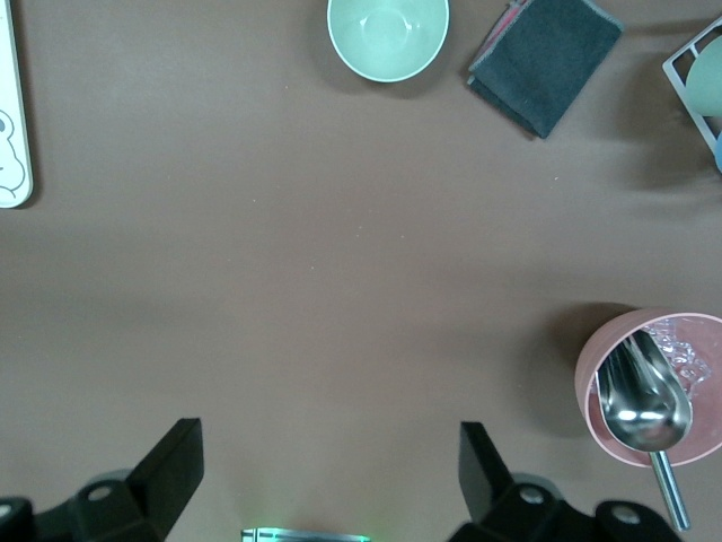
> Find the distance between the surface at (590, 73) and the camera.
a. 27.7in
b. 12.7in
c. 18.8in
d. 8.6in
c
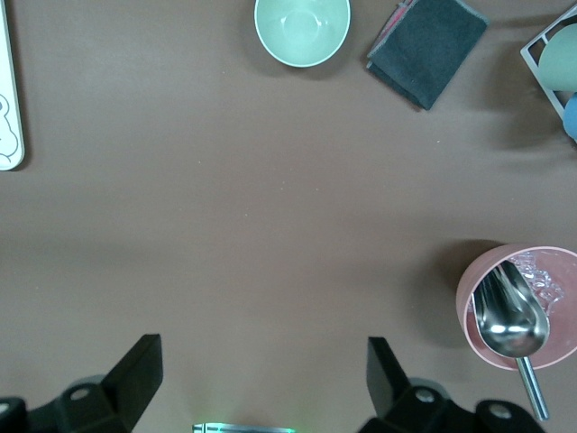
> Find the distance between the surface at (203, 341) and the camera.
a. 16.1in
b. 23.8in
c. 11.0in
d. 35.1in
b
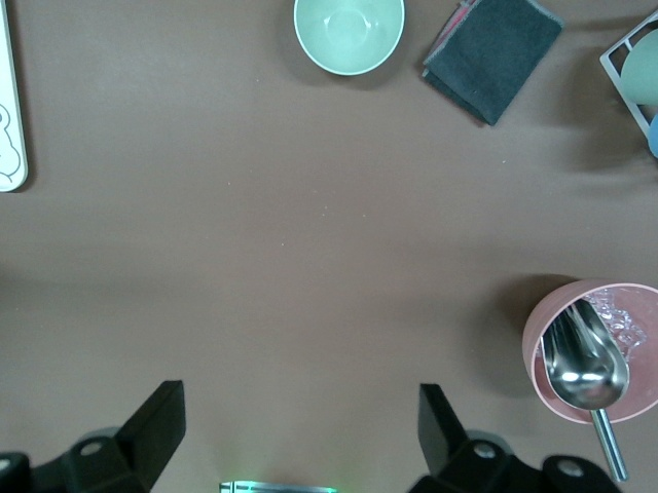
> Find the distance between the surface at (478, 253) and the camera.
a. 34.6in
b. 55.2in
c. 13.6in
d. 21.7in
d
